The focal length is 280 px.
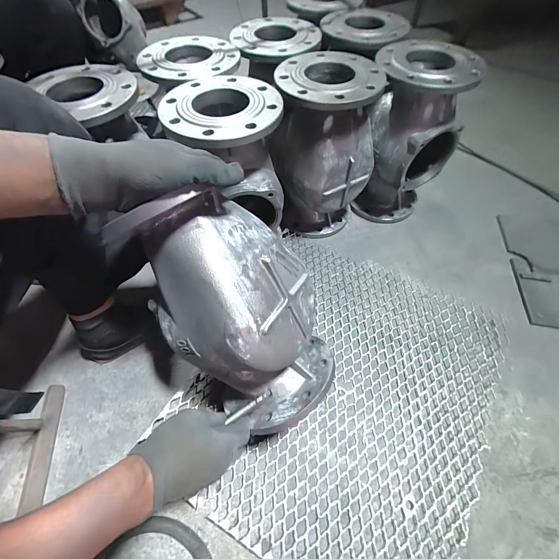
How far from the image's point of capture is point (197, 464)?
1.040 feet

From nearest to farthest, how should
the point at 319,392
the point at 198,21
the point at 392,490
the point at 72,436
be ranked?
the point at 319,392, the point at 392,490, the point at 72,436, the point at 198,21

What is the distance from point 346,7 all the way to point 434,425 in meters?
1.027

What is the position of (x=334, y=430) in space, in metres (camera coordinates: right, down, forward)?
(0.108, 0.294, 0.549)

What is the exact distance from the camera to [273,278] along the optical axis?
0.381 metres

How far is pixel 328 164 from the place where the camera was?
0.617 metres

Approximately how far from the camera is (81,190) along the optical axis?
0.269 metres

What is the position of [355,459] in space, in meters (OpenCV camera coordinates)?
(0.140, 0.332, 0.523)

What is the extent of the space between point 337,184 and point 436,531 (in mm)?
671

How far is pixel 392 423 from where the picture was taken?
552 mm

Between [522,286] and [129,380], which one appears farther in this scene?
[522,286]

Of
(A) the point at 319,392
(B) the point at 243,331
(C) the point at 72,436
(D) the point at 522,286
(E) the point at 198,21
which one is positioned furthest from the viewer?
(E) the point at 198,21

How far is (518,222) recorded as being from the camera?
2.627 feet

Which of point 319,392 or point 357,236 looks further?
point 357,236

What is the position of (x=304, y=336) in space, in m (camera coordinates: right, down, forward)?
(0.038, 0.086, 0.424)

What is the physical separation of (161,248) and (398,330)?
541 millimetres

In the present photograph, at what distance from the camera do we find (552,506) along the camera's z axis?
49.0 cm

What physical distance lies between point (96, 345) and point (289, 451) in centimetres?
42.8

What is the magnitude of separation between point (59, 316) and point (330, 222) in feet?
2.660

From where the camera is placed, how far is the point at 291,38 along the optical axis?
25.44 inches

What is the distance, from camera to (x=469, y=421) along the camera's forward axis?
547 millimetres

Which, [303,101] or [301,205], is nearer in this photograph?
[303,101]

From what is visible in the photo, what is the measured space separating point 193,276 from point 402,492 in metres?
0.514
